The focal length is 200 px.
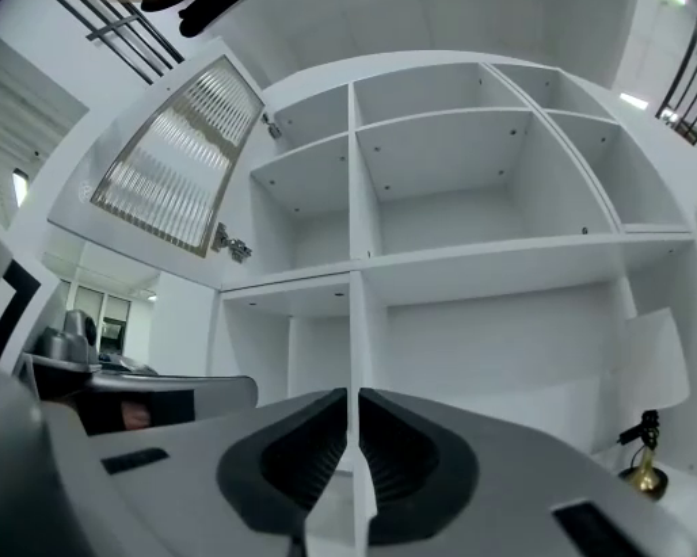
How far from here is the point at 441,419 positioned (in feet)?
0.21

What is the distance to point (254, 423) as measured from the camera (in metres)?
0.06

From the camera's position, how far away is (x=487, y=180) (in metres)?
0.45

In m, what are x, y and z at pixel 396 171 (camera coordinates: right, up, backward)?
(0.115, 0.261, -0.464)

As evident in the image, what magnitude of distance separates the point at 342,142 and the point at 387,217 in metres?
0.22

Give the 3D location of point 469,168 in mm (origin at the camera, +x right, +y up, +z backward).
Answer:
(295, 275, -432)

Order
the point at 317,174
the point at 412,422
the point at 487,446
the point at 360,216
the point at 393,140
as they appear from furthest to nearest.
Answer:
1. the point at 317,174
2. the point at 393,140
3. the point at 360,216
4. the point at 412,422
5. the point at 487,446

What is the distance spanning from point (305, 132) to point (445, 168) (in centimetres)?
46.3

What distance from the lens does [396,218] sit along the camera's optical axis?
52.8 centimetres

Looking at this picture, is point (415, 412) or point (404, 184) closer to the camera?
point (415, 412)

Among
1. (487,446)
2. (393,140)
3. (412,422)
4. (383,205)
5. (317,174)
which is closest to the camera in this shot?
(487,446)

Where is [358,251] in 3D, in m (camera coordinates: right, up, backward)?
(0.015, 0.039, -0.295)

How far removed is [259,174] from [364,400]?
54.8 centimetres

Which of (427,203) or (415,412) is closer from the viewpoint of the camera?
(415,412)

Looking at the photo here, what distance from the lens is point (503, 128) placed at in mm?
321

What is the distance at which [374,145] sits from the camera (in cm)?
40.7

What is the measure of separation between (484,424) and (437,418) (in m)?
0.02

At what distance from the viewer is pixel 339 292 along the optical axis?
0.33 meters

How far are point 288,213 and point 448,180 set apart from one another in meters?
0.46

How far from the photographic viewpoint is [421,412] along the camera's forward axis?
7.2cm

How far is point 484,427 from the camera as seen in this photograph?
0.06 metres

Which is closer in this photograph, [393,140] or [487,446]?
[487,446]

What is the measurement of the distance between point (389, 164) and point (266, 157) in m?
0.34
